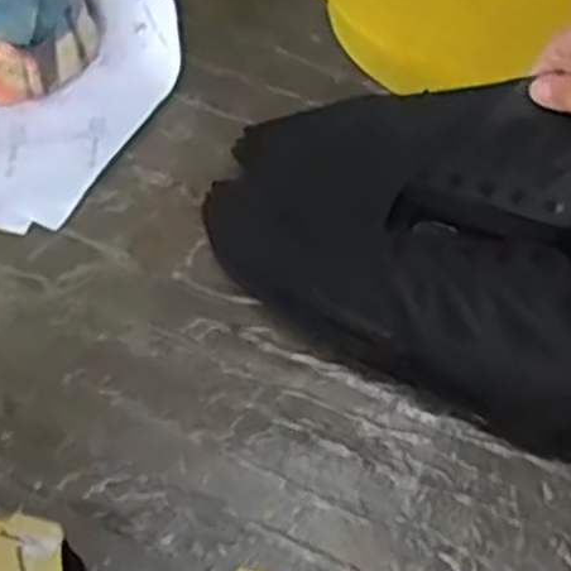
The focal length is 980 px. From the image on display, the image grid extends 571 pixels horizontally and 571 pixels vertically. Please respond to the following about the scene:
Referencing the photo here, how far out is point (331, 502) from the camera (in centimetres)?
48.3

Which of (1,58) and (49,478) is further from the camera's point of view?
(1,58)

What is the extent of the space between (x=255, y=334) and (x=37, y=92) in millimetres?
244

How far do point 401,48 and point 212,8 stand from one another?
15.1 cm

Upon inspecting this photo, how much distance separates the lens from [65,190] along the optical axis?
2.034 ft

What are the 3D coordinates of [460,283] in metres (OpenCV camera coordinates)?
(0.095, -0.001, 0.529)

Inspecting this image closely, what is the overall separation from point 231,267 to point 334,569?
0.626 feet

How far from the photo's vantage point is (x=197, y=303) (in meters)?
0.560

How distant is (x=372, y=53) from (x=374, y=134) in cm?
9.7

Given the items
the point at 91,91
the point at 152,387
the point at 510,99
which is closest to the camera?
the point at 152,387

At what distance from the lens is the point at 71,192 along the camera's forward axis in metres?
0.620

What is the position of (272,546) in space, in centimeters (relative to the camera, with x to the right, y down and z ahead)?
(-0.6, 12.7, 47.2)

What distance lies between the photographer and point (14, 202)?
615mm

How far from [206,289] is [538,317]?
7.36 inches

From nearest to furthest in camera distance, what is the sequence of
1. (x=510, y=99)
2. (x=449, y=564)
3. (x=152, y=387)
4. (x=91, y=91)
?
1. (x=449, y=564)
2. (x=152, y=387)
3. (x=510, y=99)
4. (x=91, y=91)

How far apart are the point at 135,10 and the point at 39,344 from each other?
0.827 feet

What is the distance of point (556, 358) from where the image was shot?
1.630 feet

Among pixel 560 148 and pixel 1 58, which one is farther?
pixel 1 58

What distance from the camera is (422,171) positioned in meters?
0.578

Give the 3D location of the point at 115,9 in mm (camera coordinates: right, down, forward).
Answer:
(-118, -191, 692)

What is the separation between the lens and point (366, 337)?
528 millimetres

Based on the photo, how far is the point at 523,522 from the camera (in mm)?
466

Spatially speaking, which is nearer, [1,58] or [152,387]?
[152,387]
